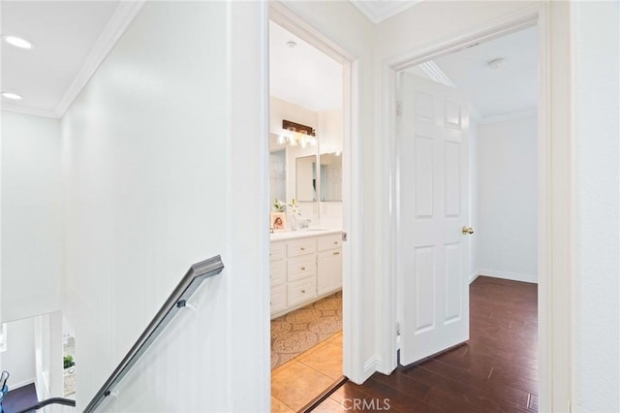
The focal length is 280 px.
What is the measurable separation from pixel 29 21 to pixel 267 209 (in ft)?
6.96

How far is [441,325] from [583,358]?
1954 millimetres

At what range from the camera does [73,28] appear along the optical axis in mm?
1857

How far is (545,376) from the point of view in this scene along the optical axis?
1344mm

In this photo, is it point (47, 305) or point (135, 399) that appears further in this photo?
point (47, 305)

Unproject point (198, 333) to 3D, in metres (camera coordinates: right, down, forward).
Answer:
(-0.46, 0.51, 1.14)

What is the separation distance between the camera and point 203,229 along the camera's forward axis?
3.57ft

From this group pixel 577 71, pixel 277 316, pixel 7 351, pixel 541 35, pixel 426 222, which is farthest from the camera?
pixel 7 351

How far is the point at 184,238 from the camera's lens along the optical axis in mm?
1215

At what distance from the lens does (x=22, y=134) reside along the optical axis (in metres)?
3.38

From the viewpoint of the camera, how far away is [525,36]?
7.92 feet

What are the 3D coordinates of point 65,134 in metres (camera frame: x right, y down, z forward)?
(-2.93, -0.86, 3.35)

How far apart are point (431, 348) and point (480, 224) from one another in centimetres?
330

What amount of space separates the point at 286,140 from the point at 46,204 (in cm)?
322

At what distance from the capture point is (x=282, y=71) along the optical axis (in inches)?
116

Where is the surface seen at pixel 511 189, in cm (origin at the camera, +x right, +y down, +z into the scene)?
(322, -27, 445)

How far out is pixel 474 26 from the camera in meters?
1.65

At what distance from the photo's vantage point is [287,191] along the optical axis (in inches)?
162

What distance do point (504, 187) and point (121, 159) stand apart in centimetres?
514

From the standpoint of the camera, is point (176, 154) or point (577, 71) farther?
point (176, 154)

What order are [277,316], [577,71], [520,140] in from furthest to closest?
[520,140], [277,316], [577,71]

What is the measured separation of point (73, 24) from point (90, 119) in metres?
0.81

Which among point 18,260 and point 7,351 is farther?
point 7,351
